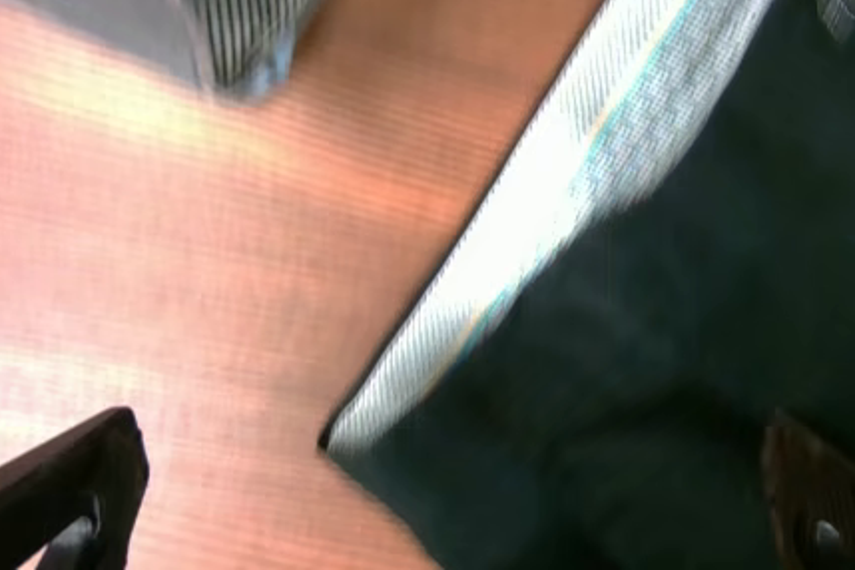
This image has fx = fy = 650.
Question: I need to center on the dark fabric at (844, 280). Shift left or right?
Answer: I'd say right.

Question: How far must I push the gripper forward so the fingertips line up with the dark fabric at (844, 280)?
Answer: That'd be 4.6 inches.

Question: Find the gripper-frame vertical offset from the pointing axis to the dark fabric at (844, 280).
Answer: You'd move 1.8 inches down.

